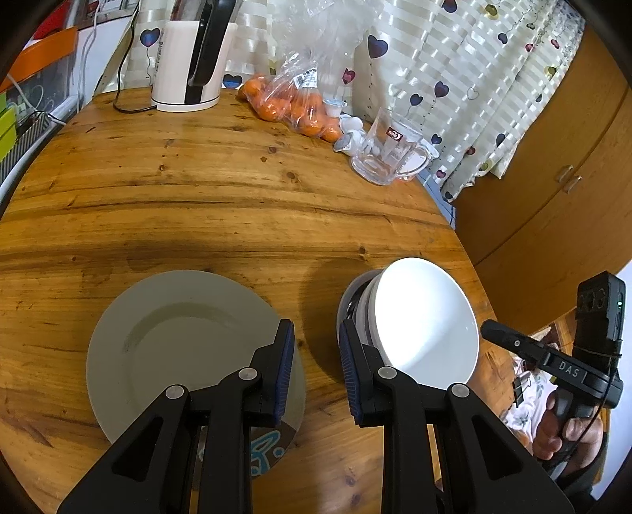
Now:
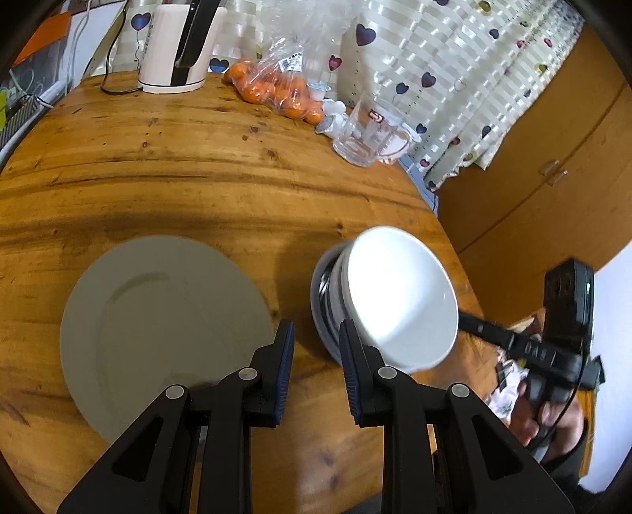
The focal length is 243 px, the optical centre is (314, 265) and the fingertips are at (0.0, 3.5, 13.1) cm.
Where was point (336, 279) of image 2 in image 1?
[364, 308]
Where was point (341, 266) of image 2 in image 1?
[369, 296]
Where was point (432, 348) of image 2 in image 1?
[456, 373]
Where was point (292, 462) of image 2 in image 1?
[317, 482]
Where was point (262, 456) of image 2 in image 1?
[287, 477]
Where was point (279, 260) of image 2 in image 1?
[304, 289]
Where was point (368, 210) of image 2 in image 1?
[390, 231]
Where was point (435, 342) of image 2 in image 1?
[458, 366]
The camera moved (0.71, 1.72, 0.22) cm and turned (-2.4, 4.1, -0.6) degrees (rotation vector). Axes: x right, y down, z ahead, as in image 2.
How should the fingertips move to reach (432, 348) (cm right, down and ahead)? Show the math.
Match in image 1: (456, 373)
Lens distortion: too large to triangulate
Estimated depth ≈ 15.4 cm
Right of the camera ≈ 8.6 cm
Down from the camera ≈ 6.0 cm
Offset = (right, down, depth) - fingertips = (8.6, 6.0, 15.4) - (0.0, 3.5, 13.1) = (8.6, 2.5, 2.3) cm
Would the fingertips close on that exact spot? no
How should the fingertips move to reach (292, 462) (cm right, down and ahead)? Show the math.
Match in image 1: (317, 482)
Lens distortion: too large to triangulate
Estimated depth ≈ 13.9 cm
Right of the camera ≈ -1.6 cm
Down from the camera ≈ 14.9 cm
Offset = (right, down, depth) - fingertips = (-1.6, 14.9, 13.9) - (0.0, 3.5, 13.1) = (-1.6, 11.4, 0.8) cm
Would the fingertips close on that exact spot? no
